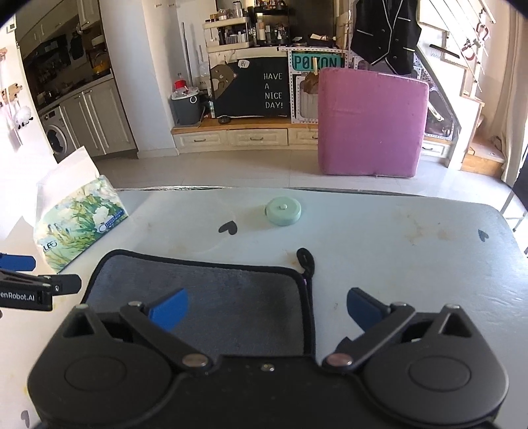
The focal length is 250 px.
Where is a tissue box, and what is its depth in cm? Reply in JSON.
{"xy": [74, 224], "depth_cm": 30.6}
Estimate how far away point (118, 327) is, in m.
0.074
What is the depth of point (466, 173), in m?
1.693
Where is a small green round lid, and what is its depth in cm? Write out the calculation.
Pixel: (283, 210)
Edges: (265, 211), (301, 211)
Apparent size = 301 − 265 = 36 px
True size ≈ 5.2 cm
Depth = focal length × true size ÷ apparent size = 250 × 5.2 ÷ 36 = 36.1 cm
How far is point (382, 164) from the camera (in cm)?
158.8
